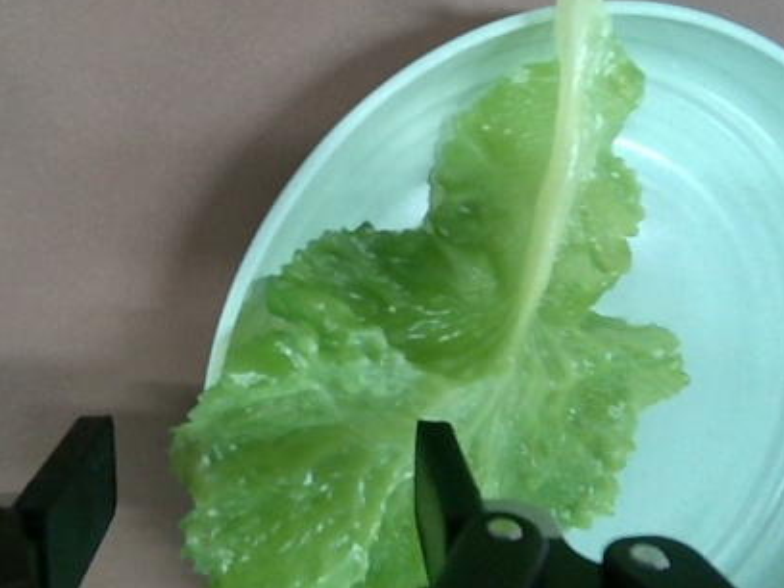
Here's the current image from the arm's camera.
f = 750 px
Locate the leaf and estimate the distance from the camera (inches). Don't guess: give "absent" if it isn't shown. x=458, y=344, 6.9 inches
